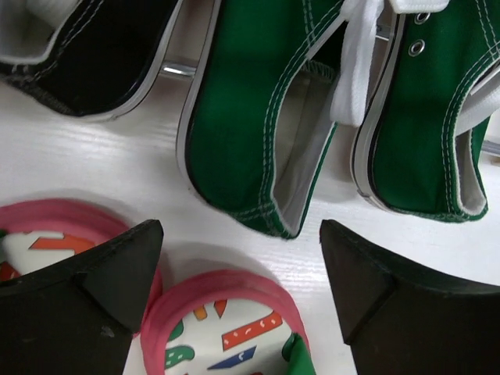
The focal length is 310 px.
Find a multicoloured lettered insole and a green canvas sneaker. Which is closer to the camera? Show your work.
Multicoloured lettered insole: pixel (230, 336), depth ~ 18.5 cm
Green canvas sneaker: pixel (251, 155), depth ~ 13.4 cm
Compare the depths: 13.4 < 18.5
Answer: green canvas sneaker
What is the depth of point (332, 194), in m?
0.237
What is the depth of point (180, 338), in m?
0.174
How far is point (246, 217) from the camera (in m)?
0.129
